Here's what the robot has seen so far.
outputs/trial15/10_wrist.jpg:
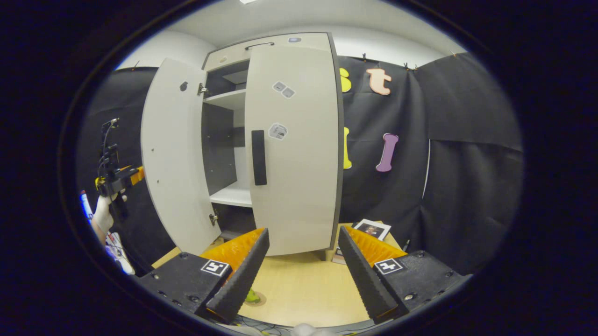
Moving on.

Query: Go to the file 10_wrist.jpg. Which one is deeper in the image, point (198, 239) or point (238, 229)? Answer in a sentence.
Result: Point (238, 229) is deeper.
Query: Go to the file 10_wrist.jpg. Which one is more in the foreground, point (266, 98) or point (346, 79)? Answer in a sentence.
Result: Point (266, 98) is nearer.
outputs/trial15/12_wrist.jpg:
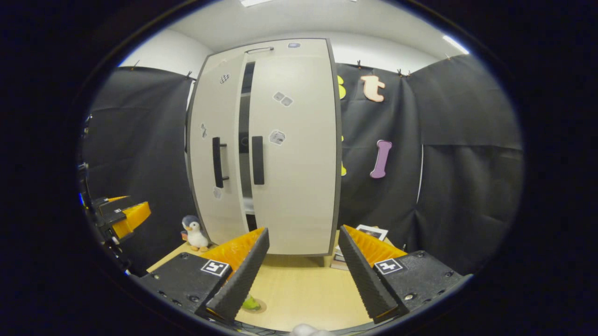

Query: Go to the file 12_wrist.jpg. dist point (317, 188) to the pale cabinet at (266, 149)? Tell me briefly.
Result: Around 18.9 centimetres.
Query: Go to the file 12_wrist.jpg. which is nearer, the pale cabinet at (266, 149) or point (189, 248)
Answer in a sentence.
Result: That would be the pale cabinet at (266, 149).
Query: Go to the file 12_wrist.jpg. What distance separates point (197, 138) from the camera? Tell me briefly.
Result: 37.9 centimetres, roughly.
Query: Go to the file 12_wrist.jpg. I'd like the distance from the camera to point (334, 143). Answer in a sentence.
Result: Its depth is about 40.4 centimetres.
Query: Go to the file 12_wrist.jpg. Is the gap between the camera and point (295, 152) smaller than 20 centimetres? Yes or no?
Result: no
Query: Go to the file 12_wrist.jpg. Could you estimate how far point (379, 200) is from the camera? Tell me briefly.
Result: 95.9 centimetres from the camera.
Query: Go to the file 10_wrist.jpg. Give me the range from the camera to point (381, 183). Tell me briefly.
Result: 93.1 centimetres.
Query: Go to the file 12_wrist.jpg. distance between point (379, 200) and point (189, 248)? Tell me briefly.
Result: Around 126.5 centimetres.
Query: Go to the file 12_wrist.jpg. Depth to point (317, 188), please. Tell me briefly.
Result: About 42.3 centimetres from the camera.
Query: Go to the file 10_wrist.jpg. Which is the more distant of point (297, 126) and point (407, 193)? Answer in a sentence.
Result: It's point (407, 193).
